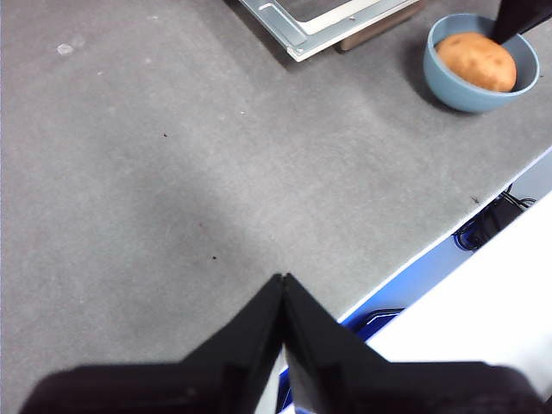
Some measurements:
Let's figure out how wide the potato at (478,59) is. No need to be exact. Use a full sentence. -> The width of the potato at (478,59) is 5 cm.
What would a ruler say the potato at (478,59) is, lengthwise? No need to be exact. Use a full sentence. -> Judging from the image, the potato at (478,59) is about 9 cm long.
